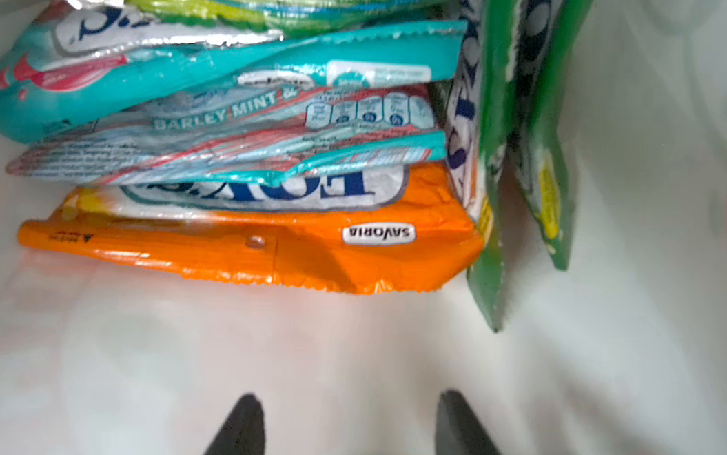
Please tell me the depth of point x=382, y=260 as seen from the camera. Report lengths in inches. 6.3 in
Is point x=93, y=94 or point x=327, y=300 the nearer one? point x=93, y=94
Does point x=189, y=47 lie beyond 3 in of the camera? yes
